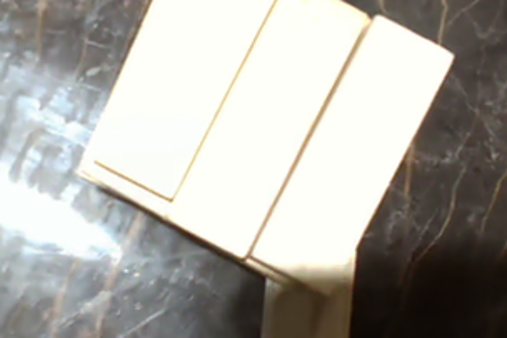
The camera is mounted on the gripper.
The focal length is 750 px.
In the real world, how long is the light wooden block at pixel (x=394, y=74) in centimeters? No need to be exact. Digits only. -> 8
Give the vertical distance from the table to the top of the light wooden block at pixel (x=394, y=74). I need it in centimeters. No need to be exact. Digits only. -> 7
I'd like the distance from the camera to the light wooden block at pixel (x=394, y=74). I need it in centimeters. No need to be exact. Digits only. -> 21
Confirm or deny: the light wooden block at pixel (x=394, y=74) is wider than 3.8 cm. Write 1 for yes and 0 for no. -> 0
